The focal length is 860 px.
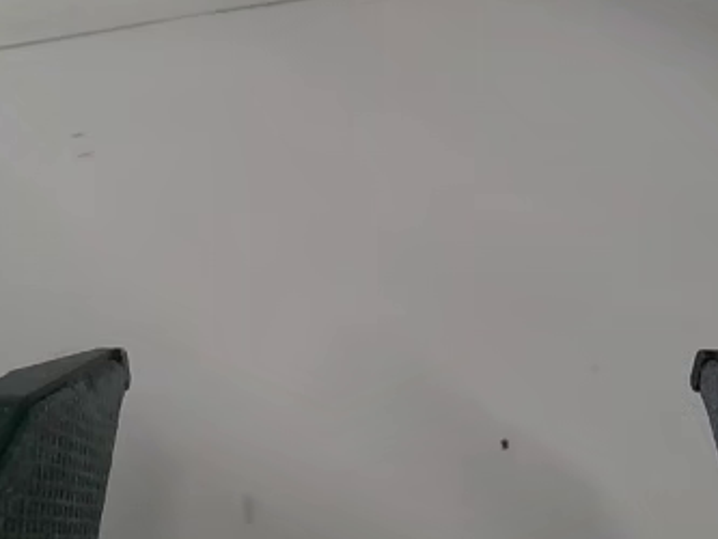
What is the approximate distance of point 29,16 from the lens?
274 millimetres

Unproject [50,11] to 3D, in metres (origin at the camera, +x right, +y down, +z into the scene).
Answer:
(-0.100, -0.084, 0.278)

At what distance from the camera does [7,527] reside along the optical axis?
0.067 m

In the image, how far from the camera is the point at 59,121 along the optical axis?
22.9 cm

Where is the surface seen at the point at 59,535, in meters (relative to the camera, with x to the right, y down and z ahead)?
(-0.028, 0.025, 0.078)

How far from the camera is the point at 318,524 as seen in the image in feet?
0.453

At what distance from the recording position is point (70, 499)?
0.082 metres

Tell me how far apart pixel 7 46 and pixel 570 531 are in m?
0.216

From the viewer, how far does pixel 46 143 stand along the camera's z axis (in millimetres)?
220

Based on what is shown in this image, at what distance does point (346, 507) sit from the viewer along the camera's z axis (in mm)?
141

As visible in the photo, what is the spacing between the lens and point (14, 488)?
0.227ft

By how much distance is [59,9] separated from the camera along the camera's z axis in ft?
0.917

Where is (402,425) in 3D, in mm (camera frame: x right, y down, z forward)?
(8, 29, 157)
